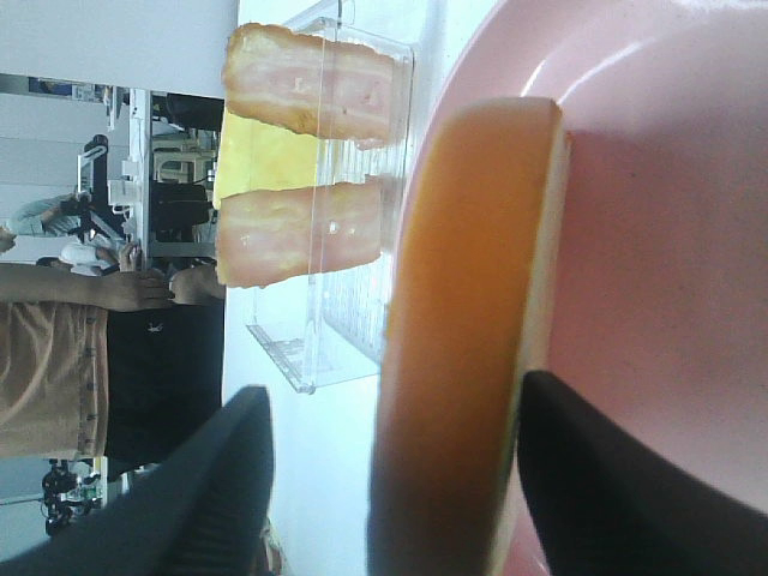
In photo terms, if a rope tied to the pink plate at x=657, y=83 is pulled leftwards, does the pink plate at x=657, y=83 move toward the centre or away from the centre? Answer in JSON. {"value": "toward the centre"}
To hold on to the part of the pink plate at x=657, y=83 with a single half-width crop, which side should I cut away, right or left? Answer in JSON. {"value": "left"}
